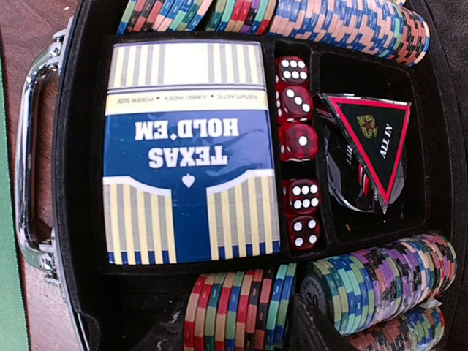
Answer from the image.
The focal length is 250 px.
Compute the lateral displacement of the case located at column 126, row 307 from the center of the fingertips. (in inches)
2 inches to the left, roughly.
Say whether I should move up or down, in my camera's view, to point at the case.
Move down in the image.
